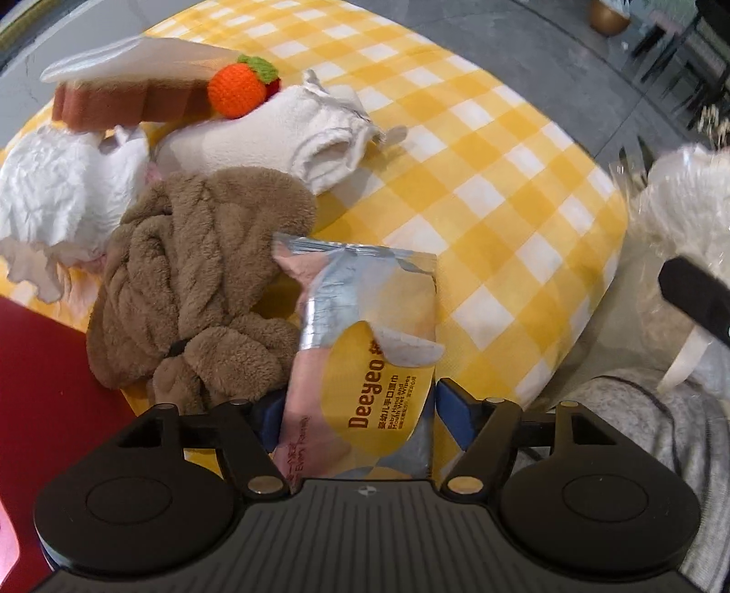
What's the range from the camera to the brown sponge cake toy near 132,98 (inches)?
5.4 in
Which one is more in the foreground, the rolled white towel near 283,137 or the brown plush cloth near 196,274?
the brown plush cloth
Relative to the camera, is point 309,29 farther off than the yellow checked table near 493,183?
yes
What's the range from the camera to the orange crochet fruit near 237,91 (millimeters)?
178 mm
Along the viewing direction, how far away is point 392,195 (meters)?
0.192 m
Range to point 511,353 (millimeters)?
172 mm
